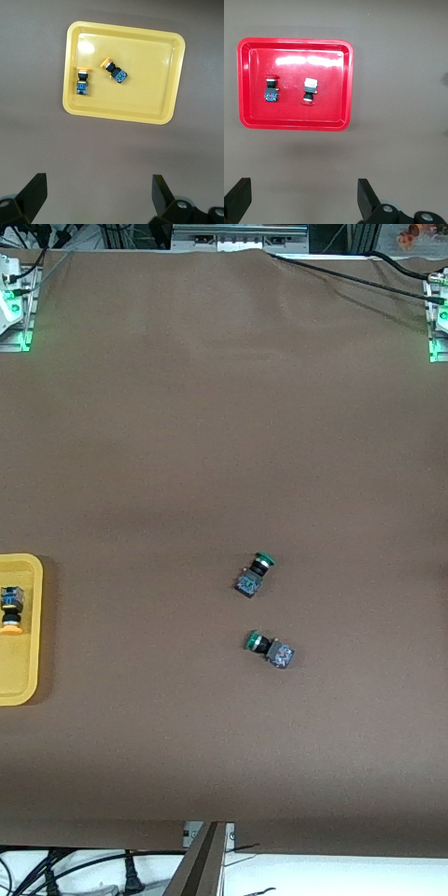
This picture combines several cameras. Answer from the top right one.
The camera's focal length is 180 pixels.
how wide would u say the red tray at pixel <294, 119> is About 33.3cm
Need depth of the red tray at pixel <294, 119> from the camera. About 57.0cm
